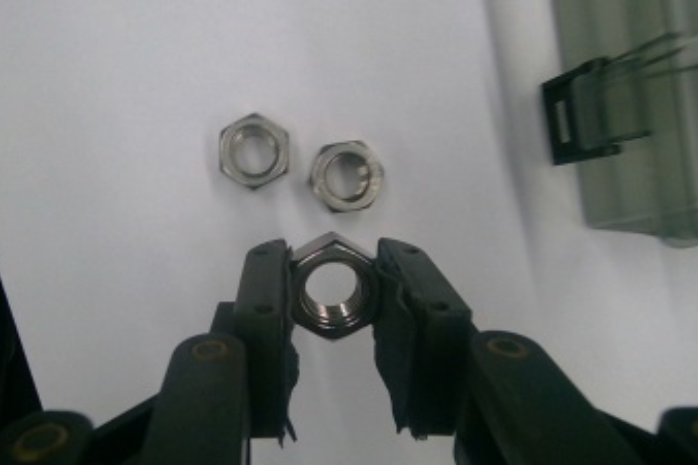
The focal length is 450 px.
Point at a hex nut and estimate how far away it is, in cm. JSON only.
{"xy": [255, 127], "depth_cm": 13.5}
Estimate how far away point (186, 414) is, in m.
0.056
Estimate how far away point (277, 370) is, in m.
0.073
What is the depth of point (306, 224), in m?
0.148
